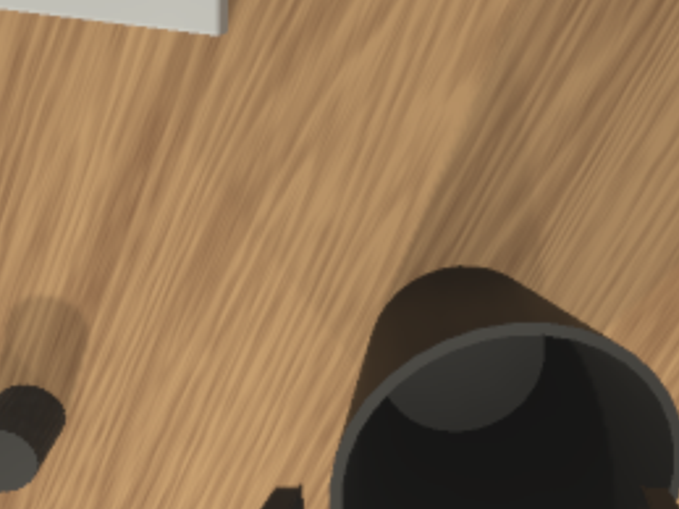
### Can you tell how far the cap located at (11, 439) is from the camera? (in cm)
Around 23.1 centimeters

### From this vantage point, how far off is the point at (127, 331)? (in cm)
Around 25.1 centimeters

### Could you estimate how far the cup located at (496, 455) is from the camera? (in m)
Around 0.245 meters

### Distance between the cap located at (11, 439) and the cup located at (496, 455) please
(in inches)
Around 5.8 inches

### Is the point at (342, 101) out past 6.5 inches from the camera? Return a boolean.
True

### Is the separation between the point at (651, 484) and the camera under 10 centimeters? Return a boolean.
False

